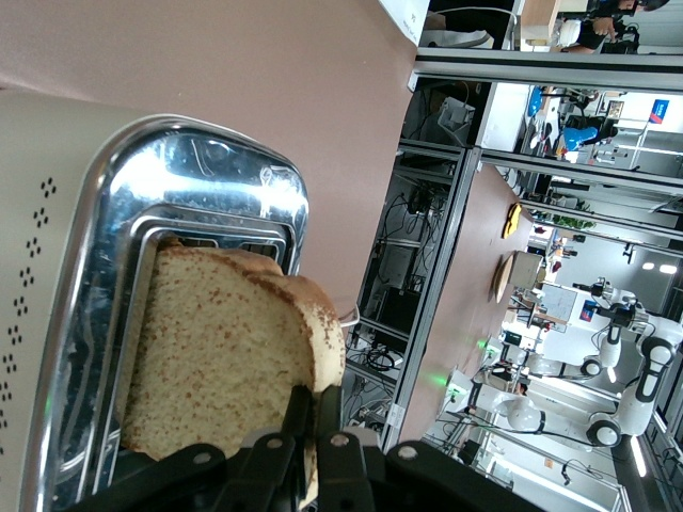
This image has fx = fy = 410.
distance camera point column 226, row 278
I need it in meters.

0.168 metres.

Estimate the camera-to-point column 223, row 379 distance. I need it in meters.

0.169 metres.

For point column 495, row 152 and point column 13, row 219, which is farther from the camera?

Point column 495, row 152.

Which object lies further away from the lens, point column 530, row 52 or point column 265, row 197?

Point column 530, row 52.

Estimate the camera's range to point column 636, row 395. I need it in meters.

1.631 metres.

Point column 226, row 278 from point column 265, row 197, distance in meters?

0.078 metres.

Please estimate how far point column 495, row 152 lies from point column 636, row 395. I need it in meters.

1.149 metres.

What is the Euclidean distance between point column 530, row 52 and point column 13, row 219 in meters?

0.704 metres.

